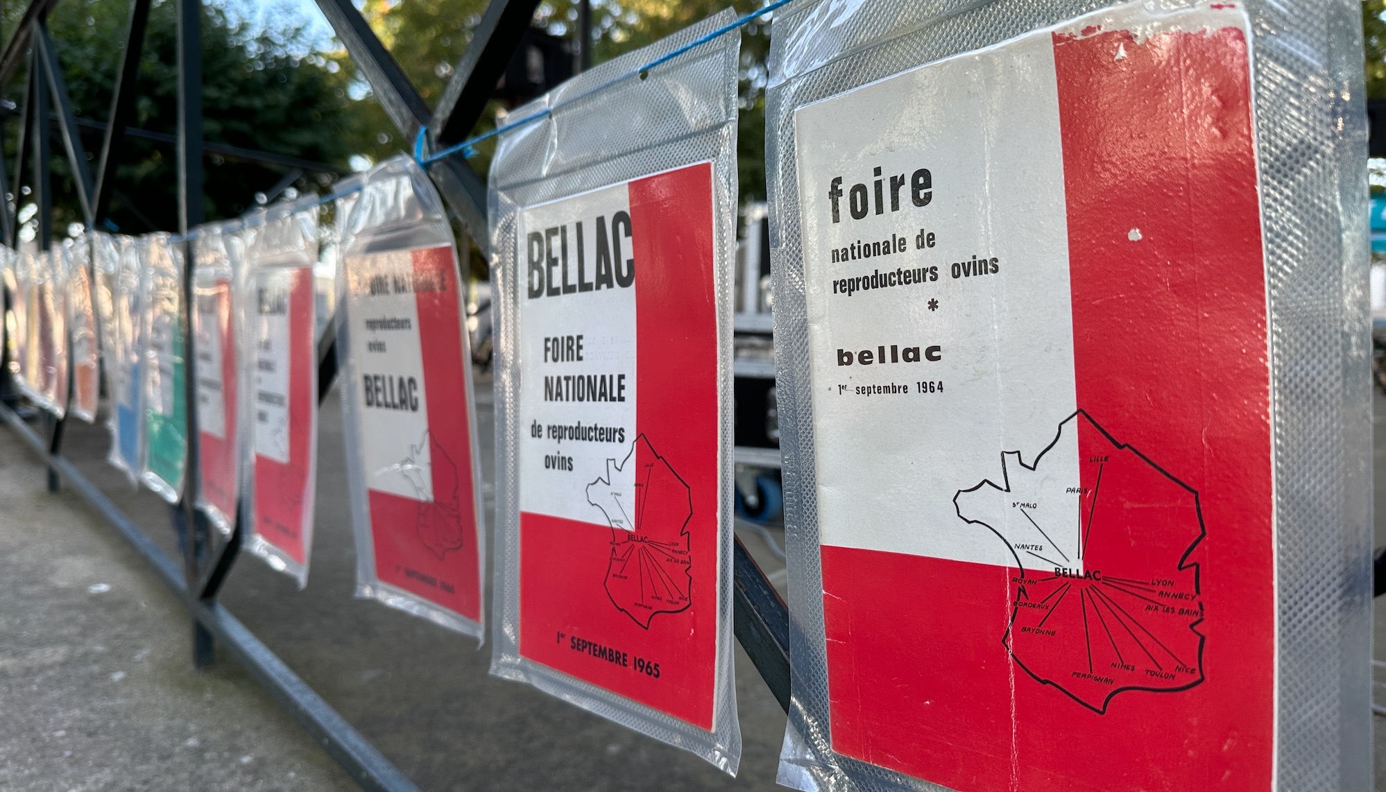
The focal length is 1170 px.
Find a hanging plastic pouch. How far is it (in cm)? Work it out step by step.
Position in the image: (623, 394)
Edges: (617, 720), (628, 55)
Apparent size = sqrt((628 - 617)**2 + (720 - 55)**2) = 665 px
Actual size ~ 27.0 cm
Depth = focal length * actual size / apparent size = 1170 * 27.0 / 665 = 47.5 cm
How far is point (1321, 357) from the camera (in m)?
0.31
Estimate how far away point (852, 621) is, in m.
0.39
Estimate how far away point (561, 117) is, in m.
0.51
